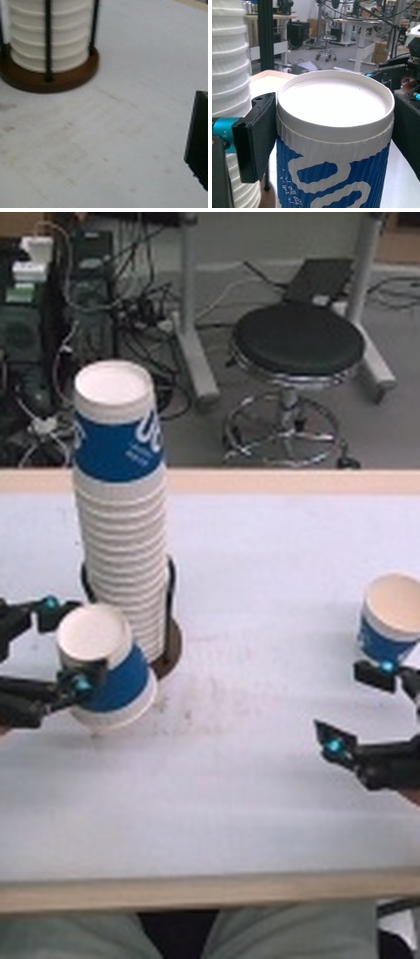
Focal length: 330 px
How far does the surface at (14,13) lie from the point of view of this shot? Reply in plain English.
The range from the camera to the surface at (14,13) is 288 mm.

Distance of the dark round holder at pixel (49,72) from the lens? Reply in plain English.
From the viewpoint of this photo, the dark round holder at pixel (49,72) is 297 mm away.

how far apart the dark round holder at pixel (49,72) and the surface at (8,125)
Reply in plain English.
A string stretched from the dark round holder at pixel (49,72) to the surface at (8,125) would measure 63 mm.

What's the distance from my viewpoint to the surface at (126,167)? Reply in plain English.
The camera's distance to the surface at (126,167) comes out to 243 mm.

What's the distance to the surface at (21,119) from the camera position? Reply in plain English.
Measured from the camera, the surface at (21,119) is 275 mm away.

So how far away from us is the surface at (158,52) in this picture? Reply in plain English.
From the viewpoint of this photo, the surface at (158,52) is 386 mm away.

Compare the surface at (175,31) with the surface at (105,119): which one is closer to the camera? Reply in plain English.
Between the surface at (105,119) and the surface at (175,31), the nearer to the camera turns out to be the surface at (105,119).

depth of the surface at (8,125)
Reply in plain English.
From the lens, the surface at (8,125) is about 266 mm away.

